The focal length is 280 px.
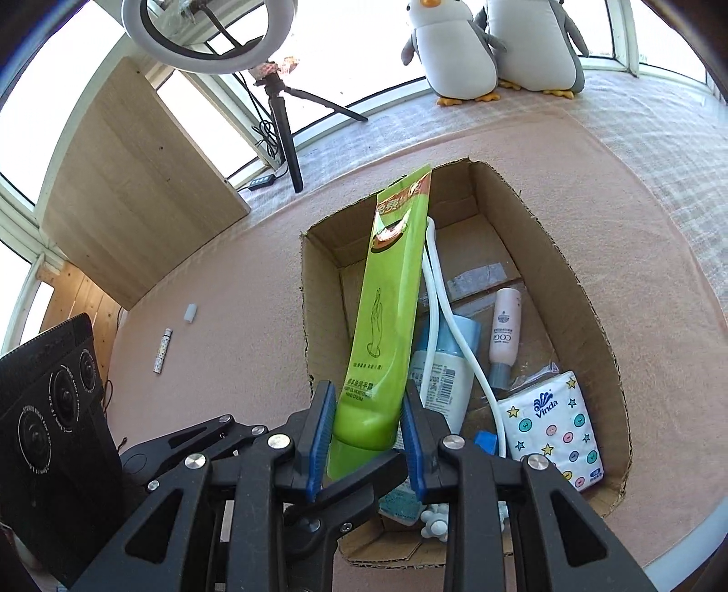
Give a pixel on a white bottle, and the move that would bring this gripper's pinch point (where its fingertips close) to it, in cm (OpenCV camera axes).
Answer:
(444, 378), offset (4.8, 0.2, 3.7)

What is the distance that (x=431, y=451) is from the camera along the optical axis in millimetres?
76

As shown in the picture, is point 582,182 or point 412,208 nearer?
point 412,208

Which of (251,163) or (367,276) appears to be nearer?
(367,276)

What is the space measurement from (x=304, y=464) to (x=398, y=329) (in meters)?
0.06

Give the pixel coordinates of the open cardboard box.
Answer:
[587, 296]

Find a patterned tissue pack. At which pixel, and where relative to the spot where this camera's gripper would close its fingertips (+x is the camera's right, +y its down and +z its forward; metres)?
(553, 431), offset (0.105, 0.028, -0.006)

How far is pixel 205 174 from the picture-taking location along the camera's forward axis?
14.58 inches

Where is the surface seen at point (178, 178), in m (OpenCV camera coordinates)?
(-0.323, -0.238, 0.364)

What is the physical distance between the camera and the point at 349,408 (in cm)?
11.1

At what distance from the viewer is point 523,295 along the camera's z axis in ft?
0.64

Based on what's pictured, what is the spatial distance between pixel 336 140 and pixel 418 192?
1.339 ft

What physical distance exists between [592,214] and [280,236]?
376 mm

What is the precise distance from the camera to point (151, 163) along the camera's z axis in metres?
0.33

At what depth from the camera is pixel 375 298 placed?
0.12 m

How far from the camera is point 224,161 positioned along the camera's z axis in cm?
48.8

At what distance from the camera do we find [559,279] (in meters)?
0.14

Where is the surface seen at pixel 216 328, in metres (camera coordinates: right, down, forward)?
(-0.205, 0.015, 0.350)

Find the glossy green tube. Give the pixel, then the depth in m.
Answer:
[387, 319], 0.114 m

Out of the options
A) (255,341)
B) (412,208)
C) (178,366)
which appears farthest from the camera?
(178,366)

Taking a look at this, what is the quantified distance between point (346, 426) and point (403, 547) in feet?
0.33
